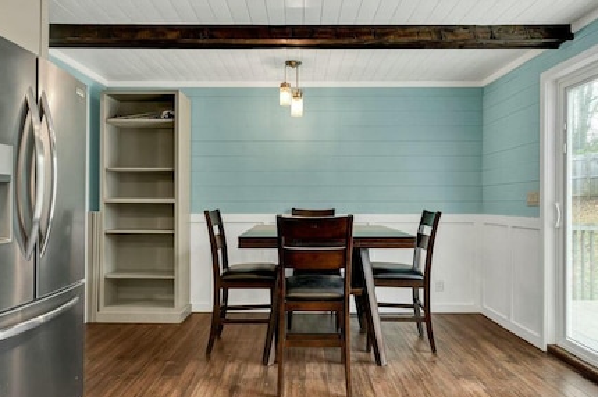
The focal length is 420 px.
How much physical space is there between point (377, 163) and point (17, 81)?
10.8 ft

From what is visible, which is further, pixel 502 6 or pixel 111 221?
pixel 111 221

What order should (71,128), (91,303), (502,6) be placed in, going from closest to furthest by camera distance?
(71,128) < (502,6) < (91,303)

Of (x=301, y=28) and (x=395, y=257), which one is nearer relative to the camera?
(x=301, y=28)

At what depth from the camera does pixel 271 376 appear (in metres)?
2.68

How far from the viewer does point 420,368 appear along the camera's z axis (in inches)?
111

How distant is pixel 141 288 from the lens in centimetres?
422

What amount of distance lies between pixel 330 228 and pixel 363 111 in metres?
2.29

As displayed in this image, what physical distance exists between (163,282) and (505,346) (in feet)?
10.4

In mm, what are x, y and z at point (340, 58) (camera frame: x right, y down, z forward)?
(352, -1208, 3623)

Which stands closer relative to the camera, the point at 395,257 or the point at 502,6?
the point at 502,6

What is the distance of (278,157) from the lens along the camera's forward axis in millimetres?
4311

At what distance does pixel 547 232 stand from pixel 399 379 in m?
1.62

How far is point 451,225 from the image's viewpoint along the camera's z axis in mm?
4309

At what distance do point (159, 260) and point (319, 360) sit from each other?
6.62 ft

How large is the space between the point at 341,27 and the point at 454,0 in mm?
766

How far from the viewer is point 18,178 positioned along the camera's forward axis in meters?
1.63

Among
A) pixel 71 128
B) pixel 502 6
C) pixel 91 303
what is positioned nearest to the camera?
pixel 71 128

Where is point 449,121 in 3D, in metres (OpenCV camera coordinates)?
(1.55, -0.79, 4.32)

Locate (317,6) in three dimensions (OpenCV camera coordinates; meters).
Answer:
(0.12, -1.24, 2.69)

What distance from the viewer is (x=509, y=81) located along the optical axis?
3796 mm

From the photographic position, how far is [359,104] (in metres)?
4.32

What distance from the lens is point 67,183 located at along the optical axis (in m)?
1.96
